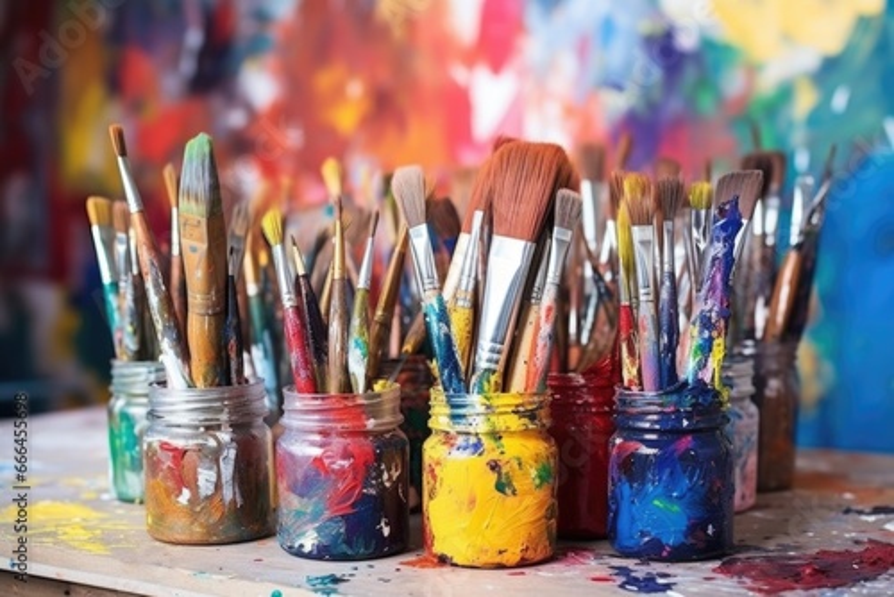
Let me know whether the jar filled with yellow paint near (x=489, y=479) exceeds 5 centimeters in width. Yes.
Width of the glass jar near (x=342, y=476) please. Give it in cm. Maybe 7.1 centimeters.
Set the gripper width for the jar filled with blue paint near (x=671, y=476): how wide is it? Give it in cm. Around 6.7 centimeters across.
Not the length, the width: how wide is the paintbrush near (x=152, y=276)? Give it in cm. Roughly 1.1 centimeters.
